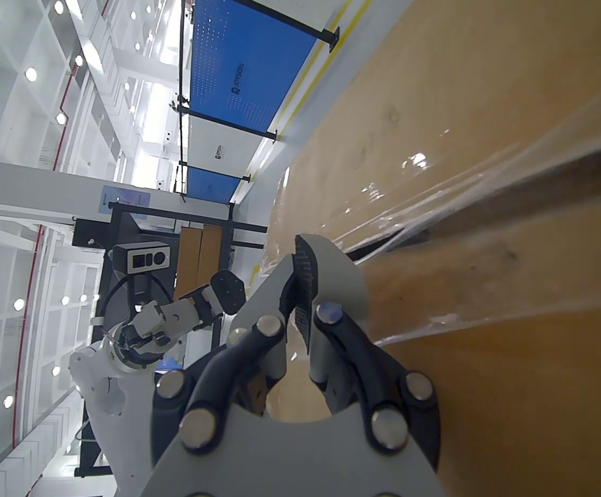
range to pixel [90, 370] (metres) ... 0.331
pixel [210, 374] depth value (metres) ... 0.071
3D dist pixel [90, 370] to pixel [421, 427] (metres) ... 0.427
